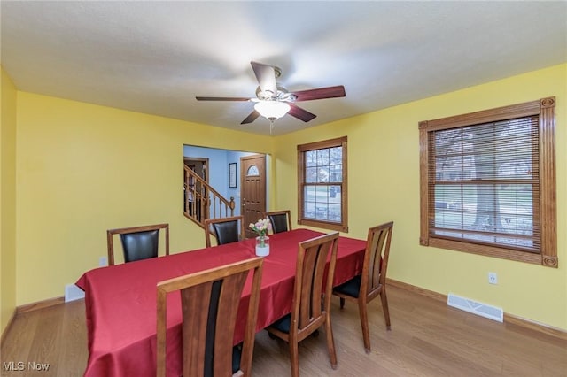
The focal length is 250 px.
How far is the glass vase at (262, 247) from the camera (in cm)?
210.7
